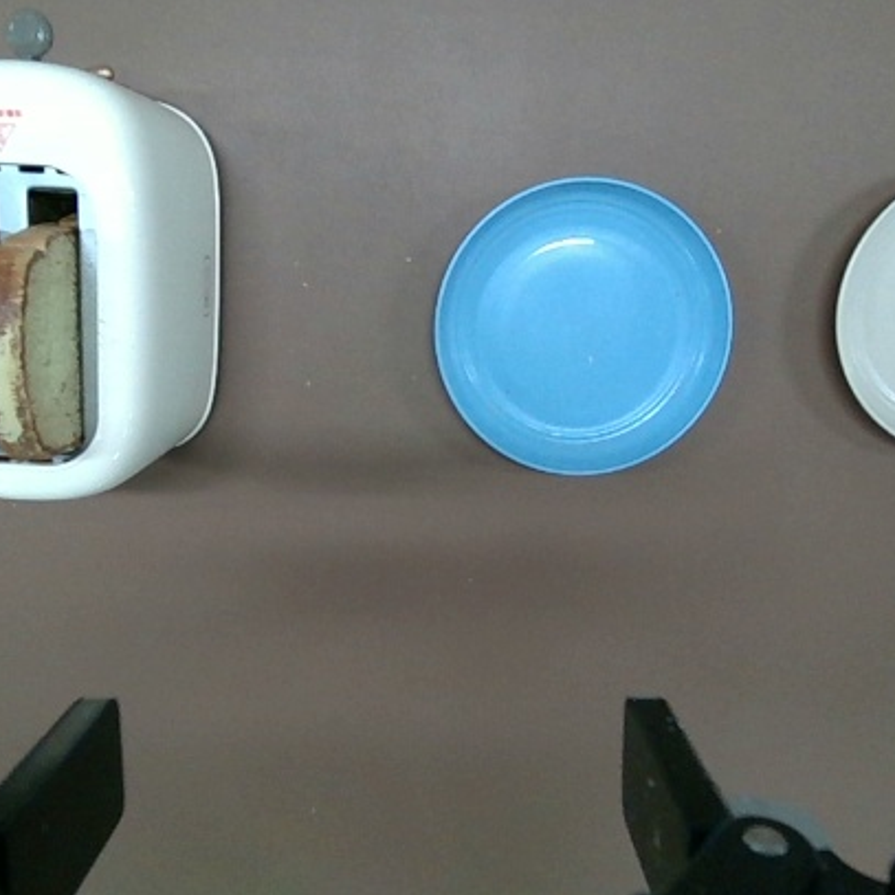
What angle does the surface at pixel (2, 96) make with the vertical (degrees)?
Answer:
84
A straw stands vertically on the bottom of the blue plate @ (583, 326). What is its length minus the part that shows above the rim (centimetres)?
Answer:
1.6
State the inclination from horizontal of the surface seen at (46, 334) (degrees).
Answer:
86
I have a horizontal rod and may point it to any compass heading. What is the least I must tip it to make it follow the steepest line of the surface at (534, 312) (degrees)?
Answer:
1
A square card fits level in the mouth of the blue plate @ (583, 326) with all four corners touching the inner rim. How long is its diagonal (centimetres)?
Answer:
18.7
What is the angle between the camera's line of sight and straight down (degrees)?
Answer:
13
